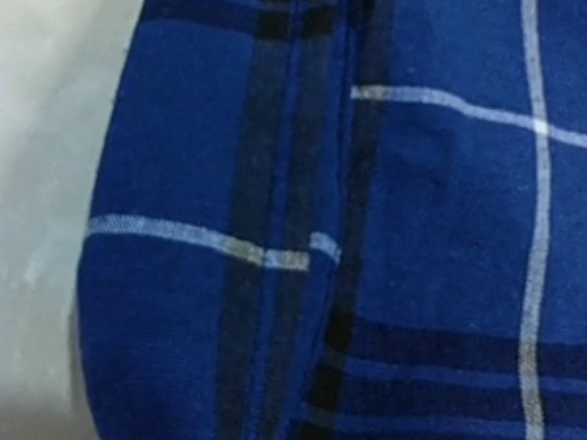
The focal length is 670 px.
camera to the point at (278, 333) distance pls -> Approximately 9.6 cm.
Give me the range from the camera to the point at (544, 319). -> Approximately 11.4 cm.
Between the point at (38, 36) and the point at (316, 241), how far is it? -> Approximately 7.2 cm.
the depth at the point at (118, 55)? -> Approximately 12.8 cm.
From where this photo was taken, how far away is the point at (247, 159)? -> Approximately 10.3 cm.
